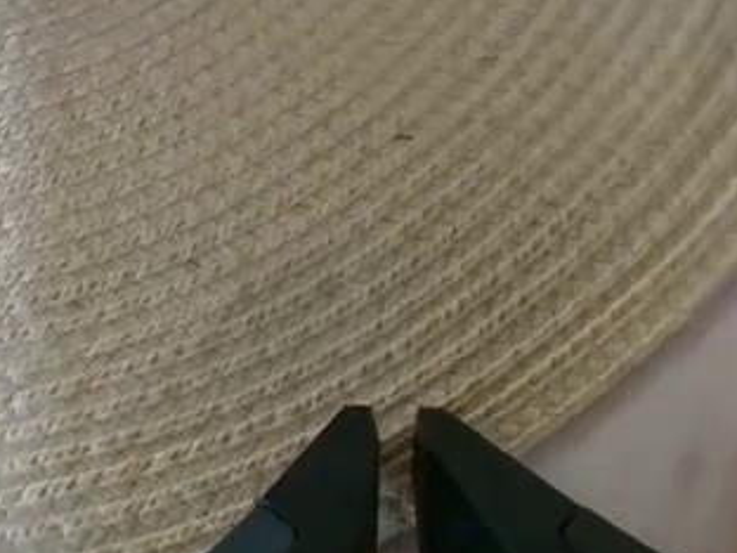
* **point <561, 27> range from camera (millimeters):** 137
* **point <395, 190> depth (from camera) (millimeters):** 129
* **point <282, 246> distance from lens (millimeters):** 127
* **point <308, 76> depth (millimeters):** 136
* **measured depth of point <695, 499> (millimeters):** 114
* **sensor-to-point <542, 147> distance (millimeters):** 130
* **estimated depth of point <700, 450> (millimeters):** 117
